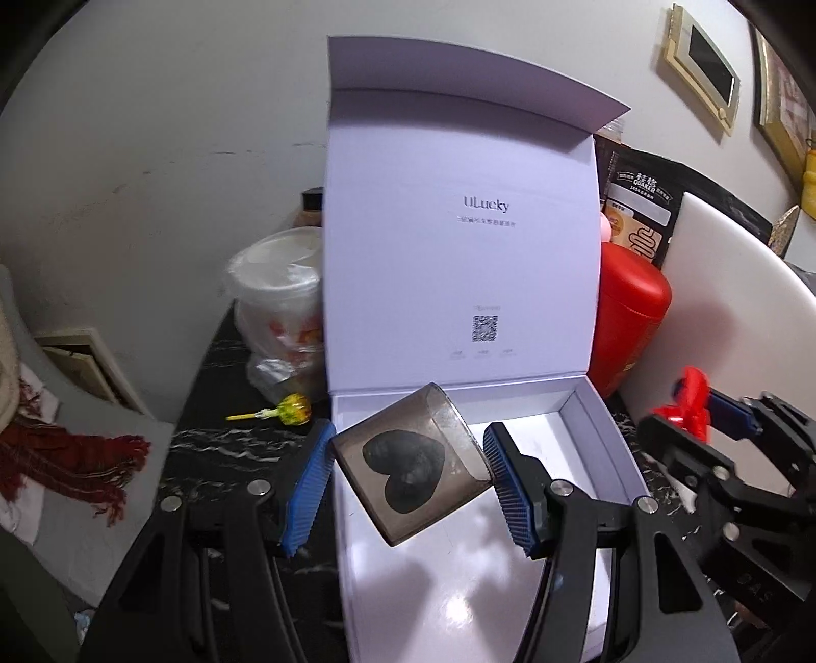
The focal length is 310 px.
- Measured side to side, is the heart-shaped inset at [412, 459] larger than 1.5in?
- No
